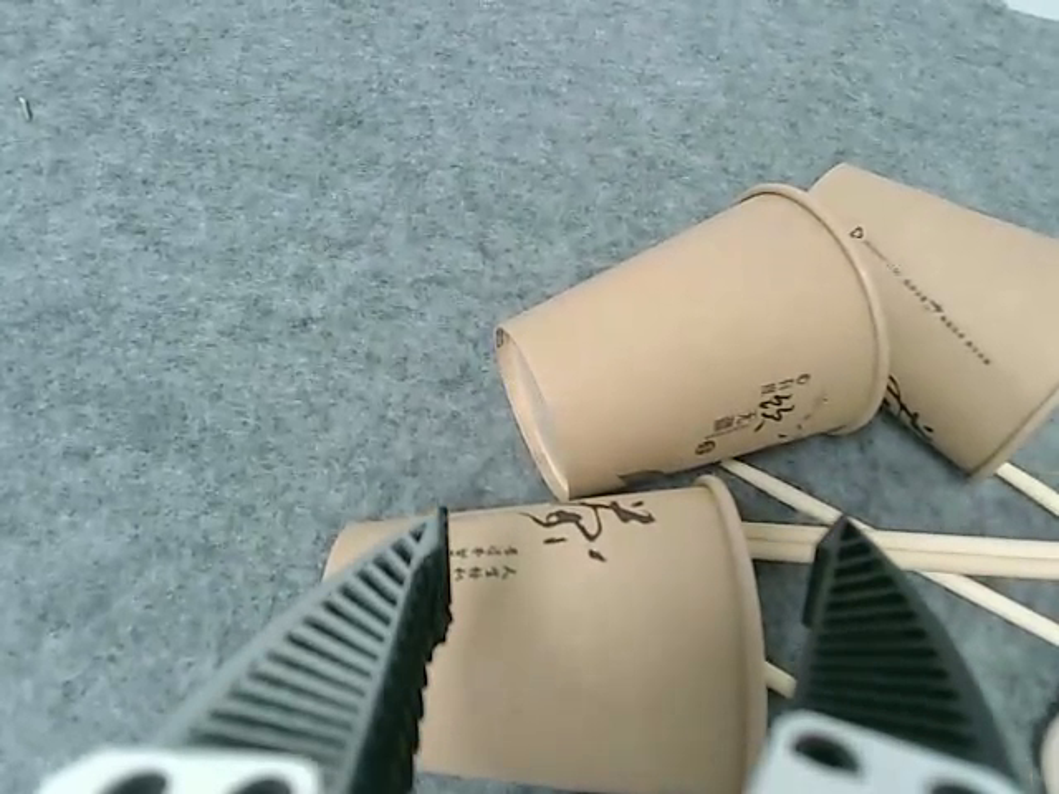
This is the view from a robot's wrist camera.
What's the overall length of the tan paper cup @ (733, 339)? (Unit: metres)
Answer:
Around 0.096 m
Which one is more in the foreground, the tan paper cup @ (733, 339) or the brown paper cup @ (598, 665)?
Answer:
The brown paper cup
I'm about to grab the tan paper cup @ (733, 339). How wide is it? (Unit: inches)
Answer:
Around 2.2 in
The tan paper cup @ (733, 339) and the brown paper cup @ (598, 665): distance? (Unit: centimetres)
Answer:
Around 8.3 cm
